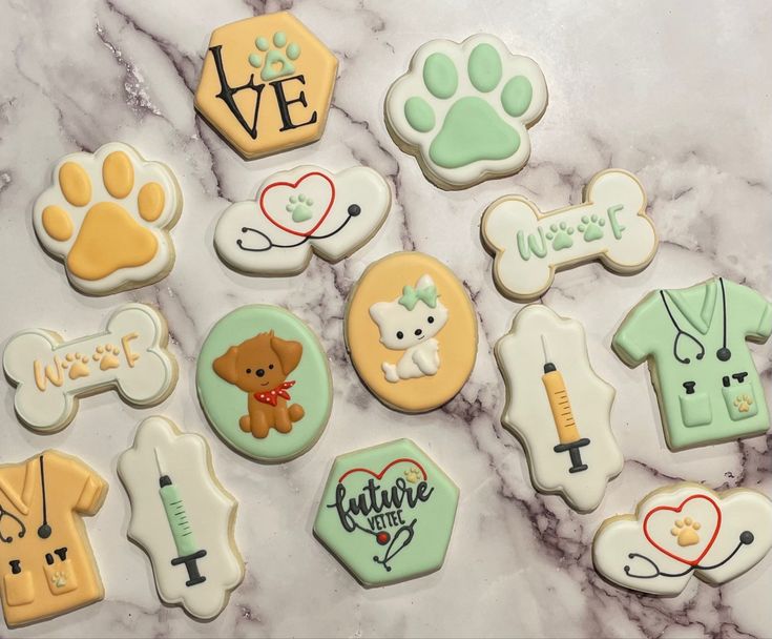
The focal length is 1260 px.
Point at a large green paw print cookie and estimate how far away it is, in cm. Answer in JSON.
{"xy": [465, 110], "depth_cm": 63.3}
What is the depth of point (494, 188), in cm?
64.5
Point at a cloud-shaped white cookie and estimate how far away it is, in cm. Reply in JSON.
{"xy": [303, 219], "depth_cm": 62.8}
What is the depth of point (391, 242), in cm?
64.3
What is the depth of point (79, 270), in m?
0.629
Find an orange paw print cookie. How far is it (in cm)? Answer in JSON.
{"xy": [109, 219], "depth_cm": 62.9}
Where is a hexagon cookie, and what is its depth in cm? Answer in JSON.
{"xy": [266, 84], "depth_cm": 63.4}
